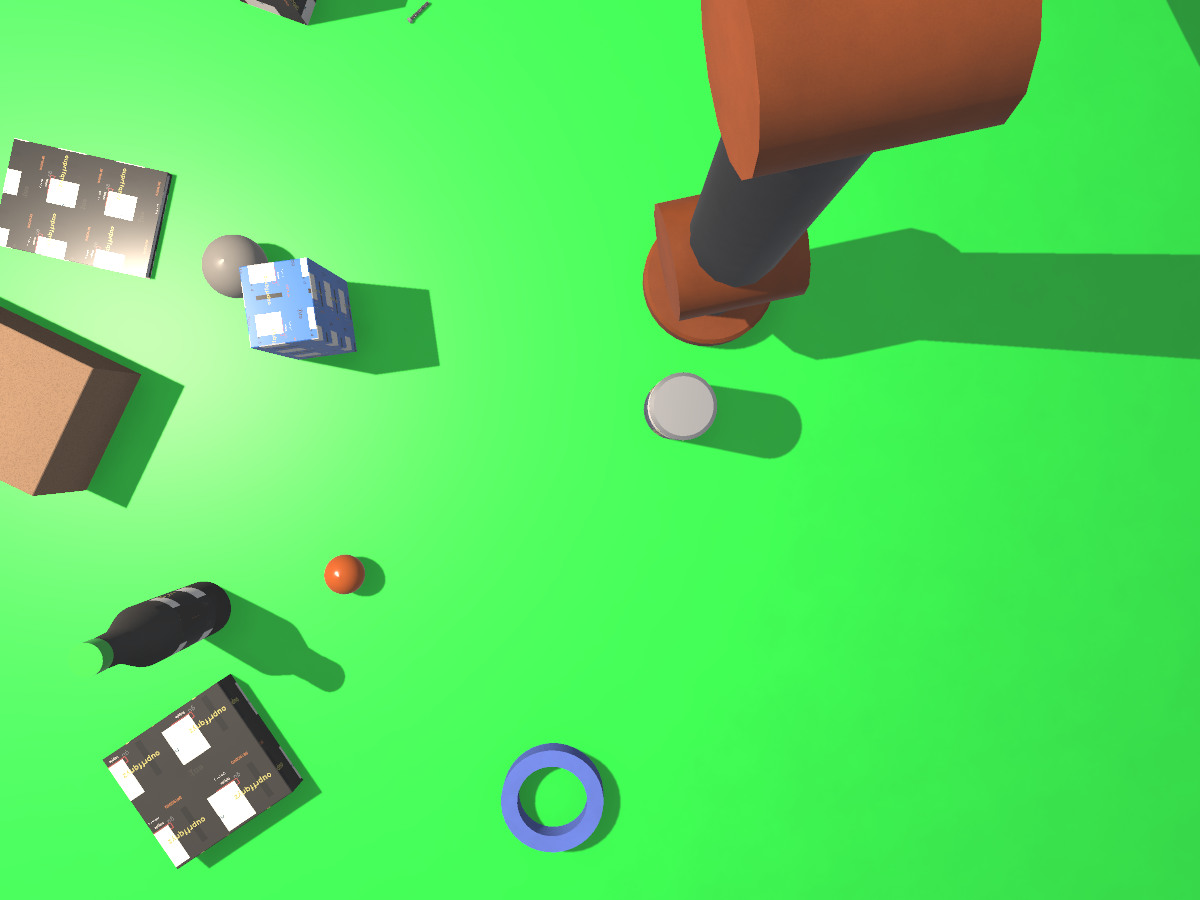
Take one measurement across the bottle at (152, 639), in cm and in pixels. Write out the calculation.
Real span ≈ 5.8 cm
Endpoints: (135, 605), (162, 659)
Span in pixels = √((162 - 135)² + (659 - 605)²) = 60 px
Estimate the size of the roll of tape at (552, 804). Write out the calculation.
Real span ≈ 11.7 cm
Endpoints: (552, 743), (552, 851)
Span in pixels = 851 - 743 = 108 px
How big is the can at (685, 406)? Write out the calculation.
Real span ≈ 7.0 cm
Endpoints: (644, 406), (716, 406)
Span in pixels = 716 - 644 = 72 px
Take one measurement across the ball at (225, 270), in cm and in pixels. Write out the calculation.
Real span ≈ 6.3 cm
Endpoints: (213, 288), (248, 238)
Span in pixels = √((248 - 213)² + (288 - 238)²) = 61 px
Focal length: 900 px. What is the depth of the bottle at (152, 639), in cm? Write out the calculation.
Depth = focal length × real span / span in pixels = 900 × 5.8 / 60 = 87.0 cm
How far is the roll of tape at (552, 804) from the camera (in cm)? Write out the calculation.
Depth = focal length × real span / span in pixels = 900 × 11.7 / 108 = 97.5 cm
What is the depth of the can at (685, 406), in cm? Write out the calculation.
Depth = focal length × real span / span in pixels = 900 × 7.0 / 72 = 87.5 cm
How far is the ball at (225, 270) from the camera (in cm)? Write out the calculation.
Depth = focal length × real span / span in pixels = 900 × 6.3 / 61 = 93.0 cm
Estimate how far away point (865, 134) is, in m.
0.389
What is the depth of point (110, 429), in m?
0.987
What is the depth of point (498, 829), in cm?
100.5
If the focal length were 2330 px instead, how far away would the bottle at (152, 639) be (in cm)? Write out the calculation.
Depth = focal length × real span / span in pixels = 2330 × 5.8 / 60 = 225.2 cm
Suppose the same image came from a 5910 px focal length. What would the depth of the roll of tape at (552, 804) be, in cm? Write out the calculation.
Depth = focal length × real span / span in pixels = 5910 × 11.7 / 108 = 640.2 cm
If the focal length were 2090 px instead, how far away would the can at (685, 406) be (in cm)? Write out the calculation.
Depth = focal length × real span / span in pixels = 2090 × 7.0 / 72 = 203.2 cm
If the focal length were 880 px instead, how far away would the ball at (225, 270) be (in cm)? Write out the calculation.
Depth = focal length × real span / span in pixels = 880 × 6.3 / 61 = 90.9 cm
